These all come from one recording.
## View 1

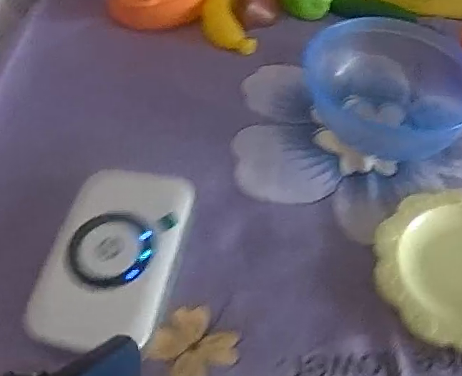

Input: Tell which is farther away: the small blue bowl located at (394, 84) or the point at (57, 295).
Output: The small blue bowl located at (394, 84)
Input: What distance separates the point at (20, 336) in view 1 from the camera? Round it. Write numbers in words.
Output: Twenty-three centimetres
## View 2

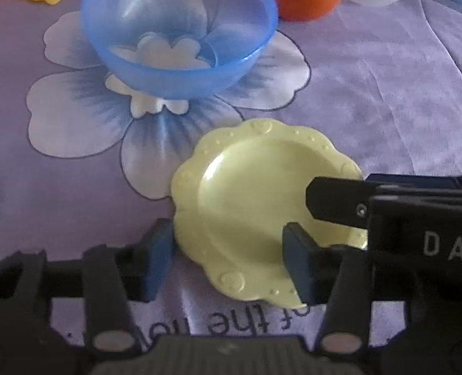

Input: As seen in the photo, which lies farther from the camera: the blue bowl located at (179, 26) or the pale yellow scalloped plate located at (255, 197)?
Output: The blue bowl
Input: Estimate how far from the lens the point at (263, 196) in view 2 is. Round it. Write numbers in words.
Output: Nineteen centimetres
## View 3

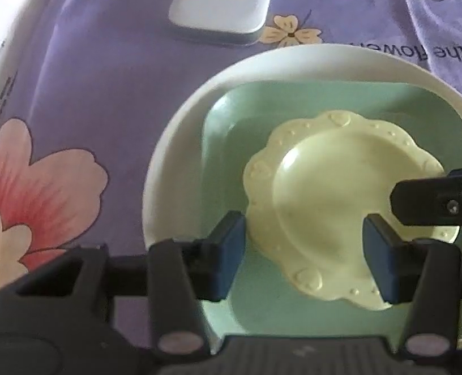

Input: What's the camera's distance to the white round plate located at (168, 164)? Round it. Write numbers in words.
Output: Twenty centimetres
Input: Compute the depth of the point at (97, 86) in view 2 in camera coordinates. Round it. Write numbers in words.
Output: Twenty-one centimetres
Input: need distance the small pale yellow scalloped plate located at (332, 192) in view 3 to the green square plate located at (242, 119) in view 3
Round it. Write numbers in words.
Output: Seven centimetres
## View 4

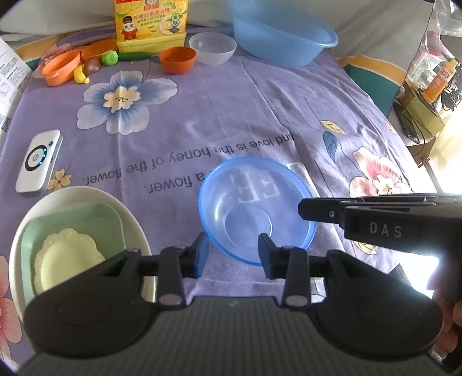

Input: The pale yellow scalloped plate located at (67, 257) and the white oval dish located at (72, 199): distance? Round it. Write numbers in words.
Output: Six centimetres
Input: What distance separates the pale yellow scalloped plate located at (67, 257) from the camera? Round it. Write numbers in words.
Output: Sixteen centimetres
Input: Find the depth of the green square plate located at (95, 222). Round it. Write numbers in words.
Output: Eighteen centimetres
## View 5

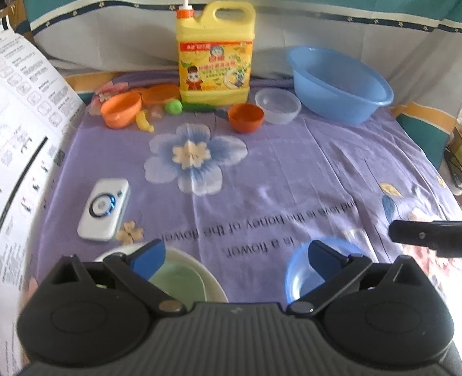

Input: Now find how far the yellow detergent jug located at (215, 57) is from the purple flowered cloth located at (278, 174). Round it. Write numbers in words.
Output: Twenty-five centimetres
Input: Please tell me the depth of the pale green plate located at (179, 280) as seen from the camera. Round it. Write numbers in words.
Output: Twenty-two centimetres
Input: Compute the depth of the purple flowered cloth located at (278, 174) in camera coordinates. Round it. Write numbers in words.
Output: Thirty-four centimetres
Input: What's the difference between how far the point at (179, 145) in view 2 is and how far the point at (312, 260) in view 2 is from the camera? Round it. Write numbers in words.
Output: Nine centimetres
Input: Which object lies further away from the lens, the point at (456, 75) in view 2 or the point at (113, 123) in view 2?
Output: The point at (456, 75) in view 2
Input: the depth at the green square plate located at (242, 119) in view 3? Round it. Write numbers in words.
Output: Twenty-two centimetres
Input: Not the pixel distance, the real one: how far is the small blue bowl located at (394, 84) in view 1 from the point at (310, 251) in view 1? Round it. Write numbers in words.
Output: Fifteen centimetres
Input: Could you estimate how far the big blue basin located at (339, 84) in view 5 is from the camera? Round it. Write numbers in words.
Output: Fifty-four centimetres
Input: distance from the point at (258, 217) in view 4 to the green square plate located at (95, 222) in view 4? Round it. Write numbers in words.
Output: Sixteen centimetres
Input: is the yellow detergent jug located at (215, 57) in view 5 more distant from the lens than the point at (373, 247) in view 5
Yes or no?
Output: Yes
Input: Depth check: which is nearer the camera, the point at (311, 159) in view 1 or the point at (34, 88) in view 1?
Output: The point at (311, 159) in view 1
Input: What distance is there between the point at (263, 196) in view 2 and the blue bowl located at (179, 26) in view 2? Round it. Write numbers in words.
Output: Thirteen centimetres
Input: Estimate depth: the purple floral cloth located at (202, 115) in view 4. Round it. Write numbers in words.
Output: Thirty centimetres
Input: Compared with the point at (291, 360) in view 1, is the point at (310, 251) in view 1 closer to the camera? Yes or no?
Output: No
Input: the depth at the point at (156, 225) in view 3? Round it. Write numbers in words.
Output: Nineteen centimetres
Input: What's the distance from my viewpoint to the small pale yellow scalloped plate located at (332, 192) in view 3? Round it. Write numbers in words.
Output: Seventeen centimetres
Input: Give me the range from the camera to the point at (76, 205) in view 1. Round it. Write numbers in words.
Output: Twenty-seven centimetres
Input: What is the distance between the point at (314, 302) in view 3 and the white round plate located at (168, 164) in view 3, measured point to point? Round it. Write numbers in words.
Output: Nine centimetres
